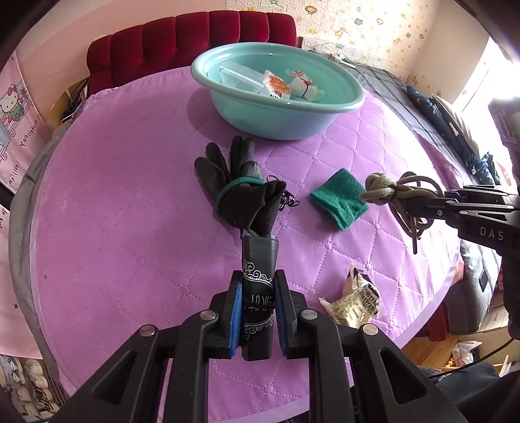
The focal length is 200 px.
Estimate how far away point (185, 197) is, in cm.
22.5
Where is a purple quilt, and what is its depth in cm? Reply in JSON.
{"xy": [130, 246], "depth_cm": 19.3}
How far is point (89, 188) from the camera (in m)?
0.21
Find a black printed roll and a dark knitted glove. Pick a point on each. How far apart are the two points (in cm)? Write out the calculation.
Black printed roll: pixel (259, 250), depth: about 11.2 cm
Dark knitted glove: pixel (246, 201), depth: about 17.7 cm
Offset across the image: about 3.6 cm
Depth offset = 17.7 - 11.2 = 6.5 cm
Total distance = sqrt(offset across the image^2 + depth offset^2) = sqrt(3.6^2 + 6.5^2) = 7.4 cm
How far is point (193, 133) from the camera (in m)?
0.27
